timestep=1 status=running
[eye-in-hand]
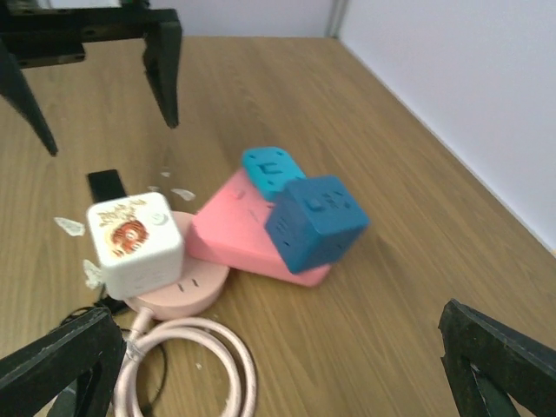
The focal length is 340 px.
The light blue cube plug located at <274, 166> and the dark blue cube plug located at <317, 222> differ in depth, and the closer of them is the dark blue cube plug.
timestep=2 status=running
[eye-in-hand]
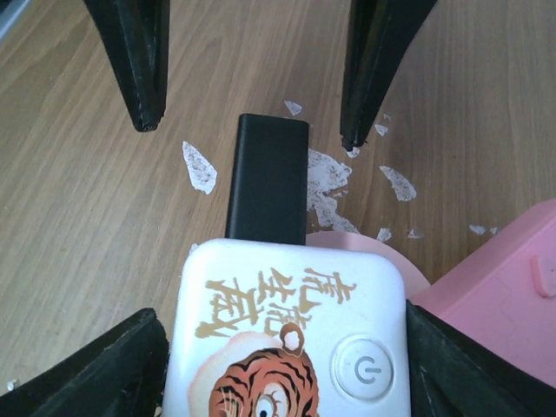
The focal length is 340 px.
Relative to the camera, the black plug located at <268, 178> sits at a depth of 109 millimeters.
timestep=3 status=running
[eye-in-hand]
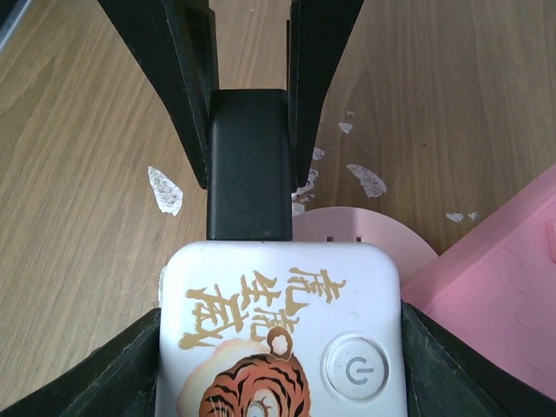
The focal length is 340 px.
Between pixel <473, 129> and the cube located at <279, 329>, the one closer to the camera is the cube located at <279, 329>.
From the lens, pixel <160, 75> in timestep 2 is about 116 millimeters away.
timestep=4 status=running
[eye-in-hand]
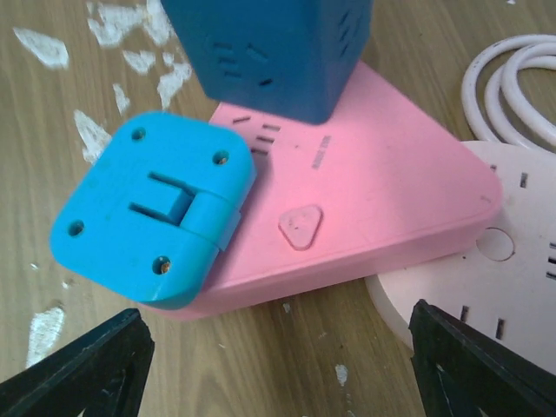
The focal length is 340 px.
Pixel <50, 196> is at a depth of 167 millimeters.
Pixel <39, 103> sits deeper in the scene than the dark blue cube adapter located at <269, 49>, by 71 millimeters.
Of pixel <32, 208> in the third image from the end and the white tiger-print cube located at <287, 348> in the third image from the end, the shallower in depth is the white tiger-print cube located at <287, 348> in the third image from the end.
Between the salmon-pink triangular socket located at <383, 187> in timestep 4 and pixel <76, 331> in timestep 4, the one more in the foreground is the salmon-pink triangular socket located at <383, 187> in timestep 4.
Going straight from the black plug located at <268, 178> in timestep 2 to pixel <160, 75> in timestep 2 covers 53 millimeters.
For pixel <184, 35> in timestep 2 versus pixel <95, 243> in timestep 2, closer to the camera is pixel <95, 243> in timestep 2.
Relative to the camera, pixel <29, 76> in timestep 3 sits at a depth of 238 millimeters.
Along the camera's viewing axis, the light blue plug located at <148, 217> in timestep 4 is 110 millimeters out.
